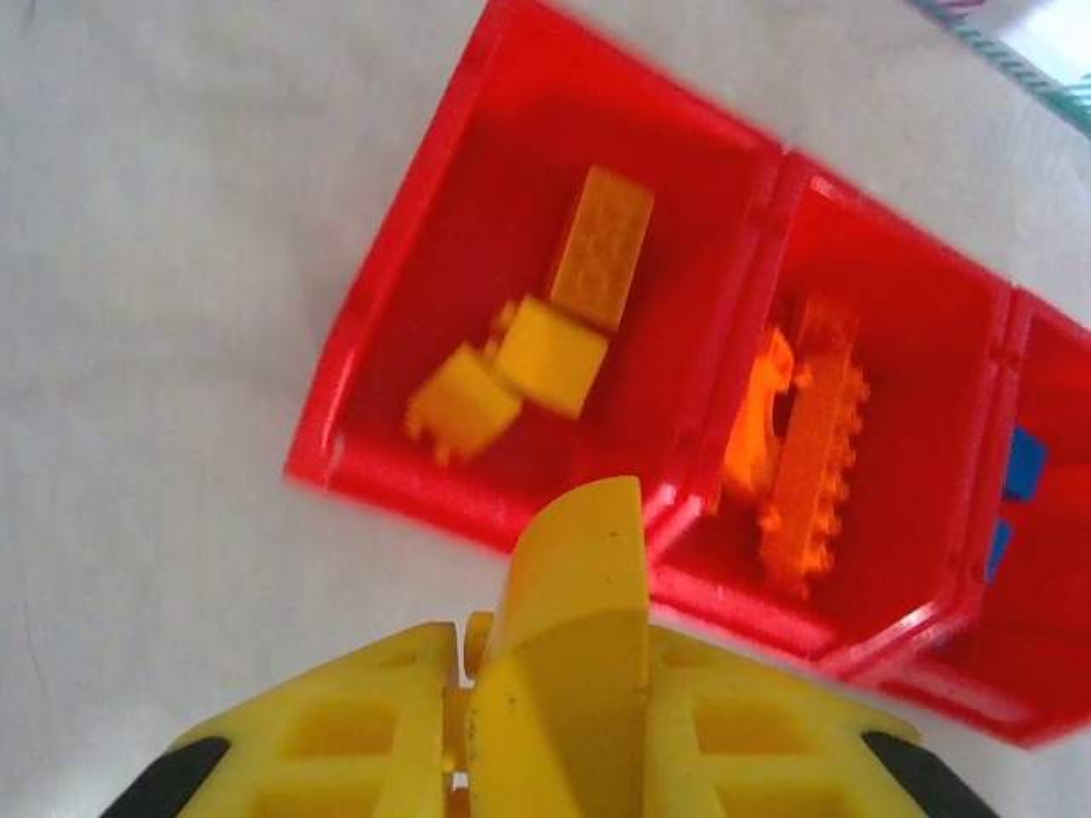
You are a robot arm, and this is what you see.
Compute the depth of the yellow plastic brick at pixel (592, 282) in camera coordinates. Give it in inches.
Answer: 11.0 inches
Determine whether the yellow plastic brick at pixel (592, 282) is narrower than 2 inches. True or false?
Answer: true
